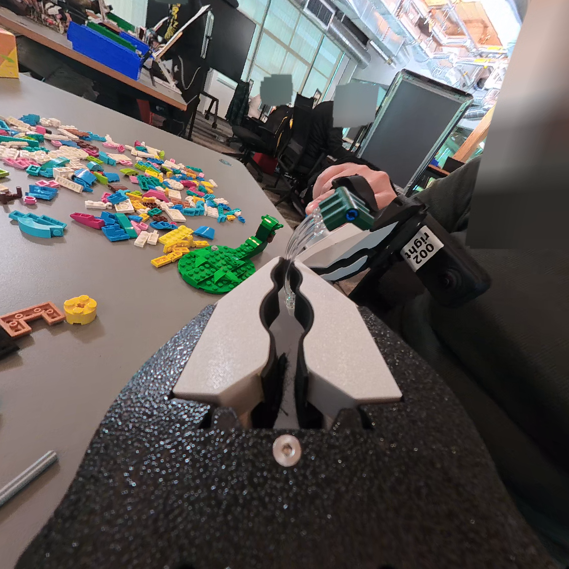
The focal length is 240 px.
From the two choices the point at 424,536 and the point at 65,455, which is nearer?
the point at 424,536

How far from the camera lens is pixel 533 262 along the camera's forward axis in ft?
0.750

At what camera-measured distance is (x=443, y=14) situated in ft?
13.177

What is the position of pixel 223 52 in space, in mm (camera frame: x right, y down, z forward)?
(-1131, -4297, 4412)

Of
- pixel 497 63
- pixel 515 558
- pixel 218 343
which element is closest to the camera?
pixel 515 558

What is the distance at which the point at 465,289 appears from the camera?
208 millimetres

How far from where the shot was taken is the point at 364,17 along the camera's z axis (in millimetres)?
4386

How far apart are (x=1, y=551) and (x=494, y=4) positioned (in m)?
4.410

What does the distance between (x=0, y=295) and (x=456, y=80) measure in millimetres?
6721

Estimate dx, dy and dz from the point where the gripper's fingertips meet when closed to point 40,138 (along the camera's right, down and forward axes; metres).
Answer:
(-0.300, -0.165, 0.141)

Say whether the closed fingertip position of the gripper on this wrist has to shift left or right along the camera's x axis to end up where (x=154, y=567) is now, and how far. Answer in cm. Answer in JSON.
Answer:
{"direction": "left", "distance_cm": 2.0}

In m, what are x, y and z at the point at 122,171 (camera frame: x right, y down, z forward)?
(-0.215, -0.150, 0.317)

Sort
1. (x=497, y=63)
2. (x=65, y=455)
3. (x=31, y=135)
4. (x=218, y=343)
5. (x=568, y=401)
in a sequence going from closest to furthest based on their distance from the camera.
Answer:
(x=218, y=343) < (x=65, y=455) < (x=568, y=401) < (x=31, y=135) < (x=497, y=63)

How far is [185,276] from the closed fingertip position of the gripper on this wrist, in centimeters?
11.3

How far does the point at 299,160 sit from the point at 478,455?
2.712 metres

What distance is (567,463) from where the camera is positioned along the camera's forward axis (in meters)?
0.206

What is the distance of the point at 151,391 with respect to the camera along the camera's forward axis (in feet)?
0.212

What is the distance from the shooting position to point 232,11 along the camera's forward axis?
4151 mm

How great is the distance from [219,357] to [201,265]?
0.180 m

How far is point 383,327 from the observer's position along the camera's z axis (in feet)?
0.281

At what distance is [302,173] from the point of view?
2562mm

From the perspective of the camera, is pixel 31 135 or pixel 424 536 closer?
pixel 424 536

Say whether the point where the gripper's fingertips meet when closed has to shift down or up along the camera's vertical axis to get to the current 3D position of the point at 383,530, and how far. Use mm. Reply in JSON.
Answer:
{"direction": "down", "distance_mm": 56}

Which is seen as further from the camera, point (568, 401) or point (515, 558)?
point (568, 401)

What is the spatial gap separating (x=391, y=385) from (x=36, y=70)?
6.698 ft

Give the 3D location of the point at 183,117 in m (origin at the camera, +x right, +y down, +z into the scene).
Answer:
(-0.911, -1.505, 2.148)

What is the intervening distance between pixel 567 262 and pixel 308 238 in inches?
9.36
